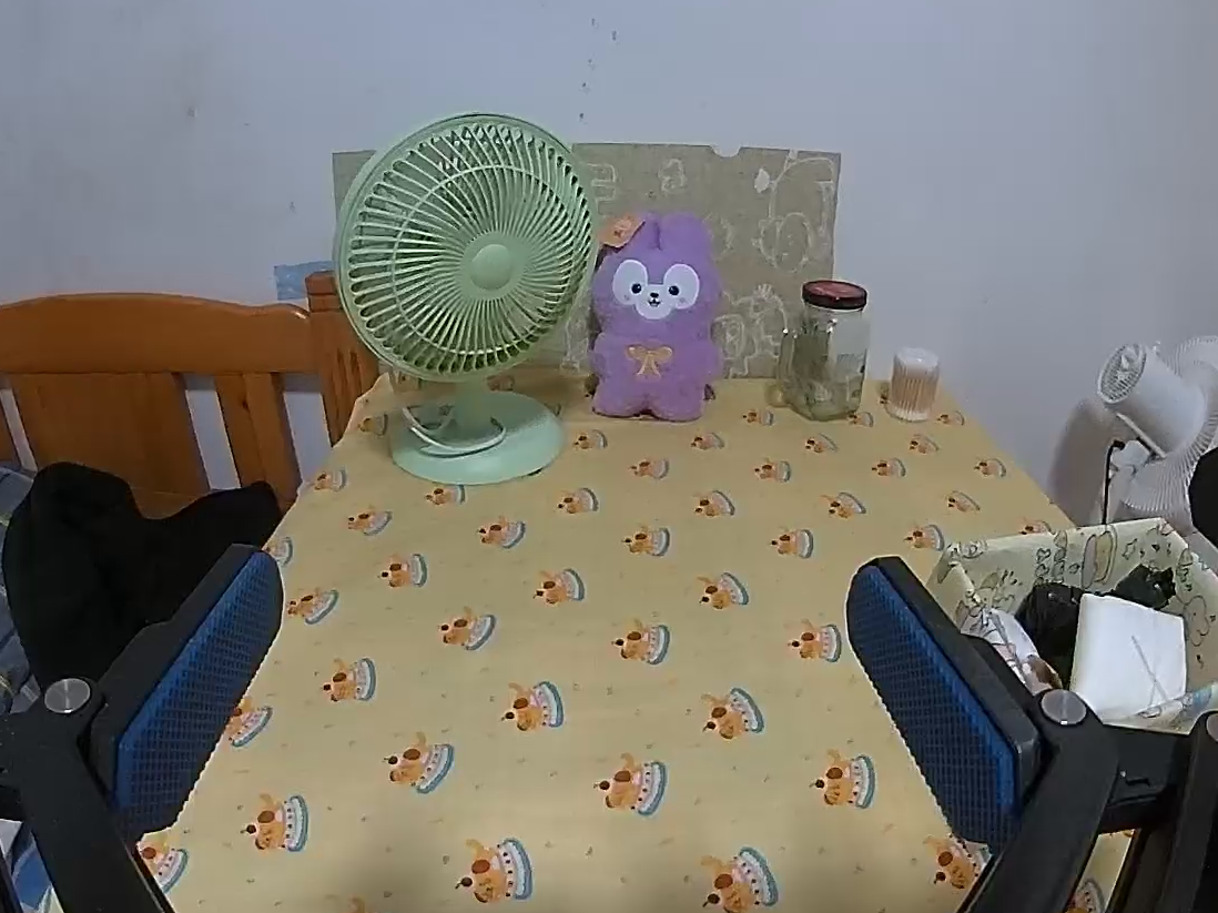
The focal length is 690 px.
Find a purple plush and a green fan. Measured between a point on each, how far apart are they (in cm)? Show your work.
Purple plush: pixel (653, 358), depth ≈ 70.0 cm
Green fan: pixel (463, 229), depth ≈ 49.6 cm
Offset across the image ≈ 19.4 cm
Depth offset = 70.0 - 49.6 = 20.4 cm
Total distance = sqrt(offset across the image^2 + depth offset^2) = sqrt(19.4^2 + 20.4^2) = 28.2 cm
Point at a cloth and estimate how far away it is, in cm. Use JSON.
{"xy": [93, 569], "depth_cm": 66.2}
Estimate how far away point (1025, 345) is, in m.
0.784
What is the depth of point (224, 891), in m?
0.227
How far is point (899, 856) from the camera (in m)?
0.242
